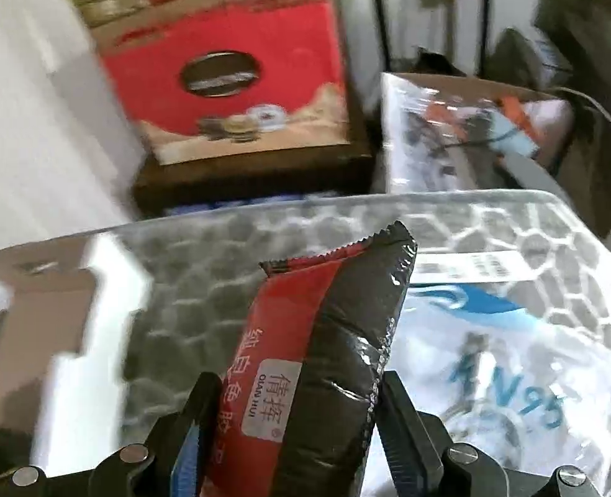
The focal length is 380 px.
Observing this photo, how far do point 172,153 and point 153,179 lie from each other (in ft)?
0.202

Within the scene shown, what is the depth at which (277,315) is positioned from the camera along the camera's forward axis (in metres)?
0.108

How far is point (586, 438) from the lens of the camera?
141 mm

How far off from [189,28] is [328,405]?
0.501 m

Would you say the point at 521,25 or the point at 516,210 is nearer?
the point at 516,210

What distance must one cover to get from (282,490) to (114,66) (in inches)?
22.29

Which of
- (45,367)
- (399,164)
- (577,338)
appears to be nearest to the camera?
(577,338)

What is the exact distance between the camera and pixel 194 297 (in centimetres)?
25.1

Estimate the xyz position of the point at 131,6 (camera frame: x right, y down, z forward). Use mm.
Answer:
(-275, -400, 483)

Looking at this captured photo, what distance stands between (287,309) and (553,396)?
160mm

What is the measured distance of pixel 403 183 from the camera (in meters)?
0.470

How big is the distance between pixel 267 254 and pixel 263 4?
0.376m

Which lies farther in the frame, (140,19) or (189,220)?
(140,19)

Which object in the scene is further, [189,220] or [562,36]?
[562,36]

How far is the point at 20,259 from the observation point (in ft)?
0.800

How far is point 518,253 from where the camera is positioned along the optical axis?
0.761 ft

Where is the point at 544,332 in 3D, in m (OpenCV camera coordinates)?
(0.139, 0.046, 0.187)

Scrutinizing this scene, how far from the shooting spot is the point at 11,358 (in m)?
0.246

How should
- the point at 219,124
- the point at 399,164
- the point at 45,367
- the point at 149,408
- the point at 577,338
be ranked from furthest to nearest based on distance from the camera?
the point at 219,124 > the point at 399,164 > the point at 45,367 > the point at 149,408 > the point at 577,338

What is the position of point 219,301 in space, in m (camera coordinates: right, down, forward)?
(-0.057, 0.035, 0.247)

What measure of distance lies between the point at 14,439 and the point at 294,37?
50.4cm

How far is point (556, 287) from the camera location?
0.213 m

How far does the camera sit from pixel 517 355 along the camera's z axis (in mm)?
185
